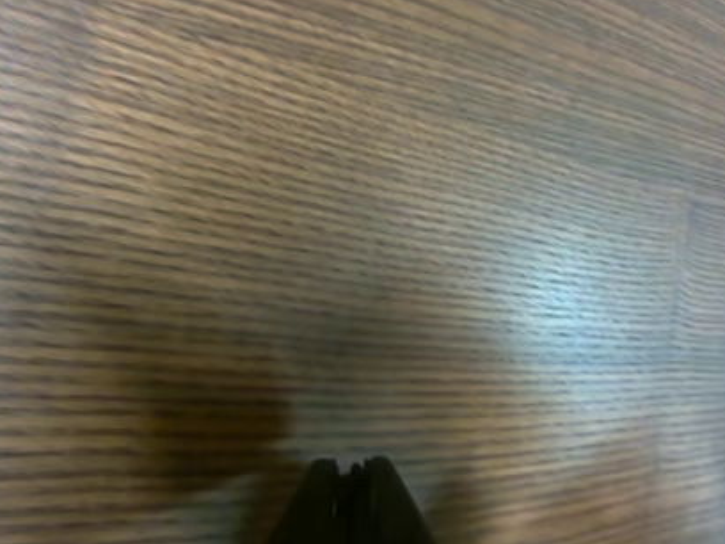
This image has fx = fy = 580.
Question: From the camera's point of view, which is nearer: the spot at [20, 265] or the spot at [544, 324]?
Answer: The spot at [20, 265]

Question: Could you work out the distance between the spot at [681, 91] and the spot at [425, 203]?
Answer: 3.9 inches

Question: Guess how far the spot at [425, 203] is from the lens.
Answer: 4.7 inches

Question: Which is farther out, the spot at [6, 283] or the spot at [713, 22]?
Answer: The spot at [713, 22]

Question: How far from the spot at [713, 22] is the spot at [6, 283]?
Answer: 7.8 inches

